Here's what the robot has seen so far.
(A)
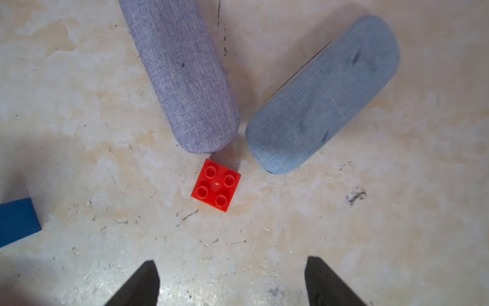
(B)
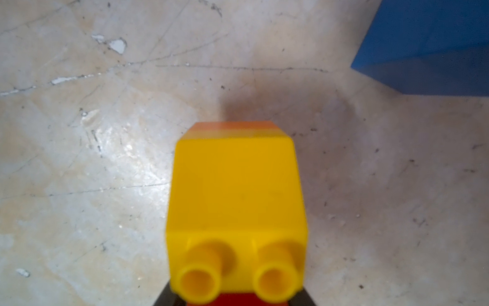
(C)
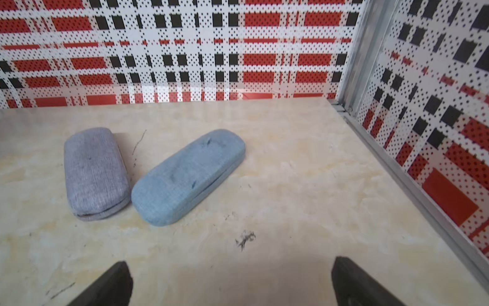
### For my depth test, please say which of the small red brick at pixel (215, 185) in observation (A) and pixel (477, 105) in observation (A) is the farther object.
pixel (477, 105) in observation (A)

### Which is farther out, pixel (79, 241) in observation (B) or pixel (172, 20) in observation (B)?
pixel (79, 241) in observation (B)

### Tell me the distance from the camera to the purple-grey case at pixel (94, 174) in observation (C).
22.7 centimetres

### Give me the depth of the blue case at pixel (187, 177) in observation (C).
23.9 centimetres

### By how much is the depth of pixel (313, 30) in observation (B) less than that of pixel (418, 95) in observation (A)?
13.5 centimetres

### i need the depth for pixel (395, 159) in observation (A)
23.1 centimetres

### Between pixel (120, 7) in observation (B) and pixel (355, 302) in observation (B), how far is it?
20.5 centimetres

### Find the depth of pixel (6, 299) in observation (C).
16.5 centimetres

